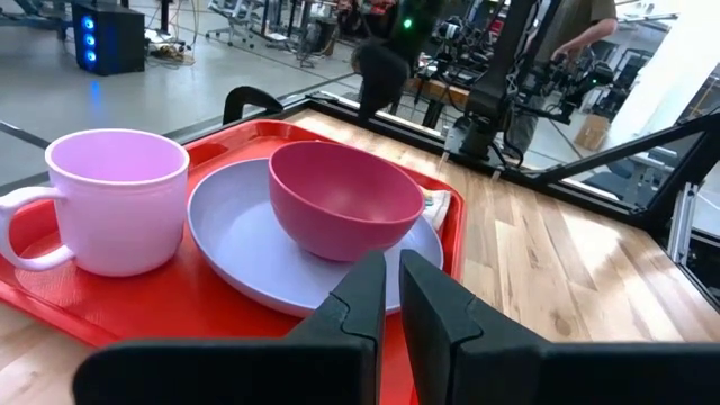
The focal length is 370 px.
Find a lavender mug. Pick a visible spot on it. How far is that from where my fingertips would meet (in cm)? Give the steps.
Where the fingertips would meet: pixel (396, 270), depth ≈ 11.0 cm
Lavender mug: pixel (118, 168), depth ≈ 29.7 cm
Ahead = object depth − fingertip depth = 29.7 − 11.0 = 18.7 cm
Right of the fingertips ≈ -21.0 cm
Down from the fingertips ≈ -5.0 cm
Total distance = √(ahead² + right² + down²) = √(18.7² + (-21.0)² + (-5.0)²) = 28.6 cm
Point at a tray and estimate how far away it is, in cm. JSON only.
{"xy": [171, 303], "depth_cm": 27.7}
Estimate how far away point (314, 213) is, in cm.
28.8
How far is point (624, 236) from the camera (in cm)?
64.8
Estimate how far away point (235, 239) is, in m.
0.36
